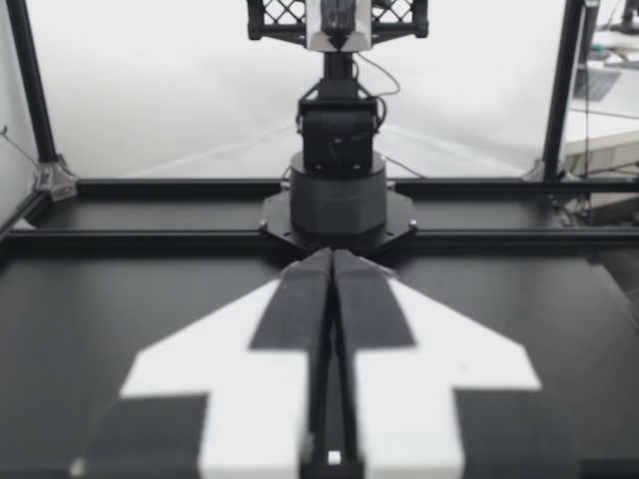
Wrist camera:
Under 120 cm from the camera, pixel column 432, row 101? Yes
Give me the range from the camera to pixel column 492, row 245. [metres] 0.787
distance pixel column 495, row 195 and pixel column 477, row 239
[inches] 6.3
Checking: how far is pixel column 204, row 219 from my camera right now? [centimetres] 86.1
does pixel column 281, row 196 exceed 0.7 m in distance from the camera Yes
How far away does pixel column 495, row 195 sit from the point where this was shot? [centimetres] 92.3
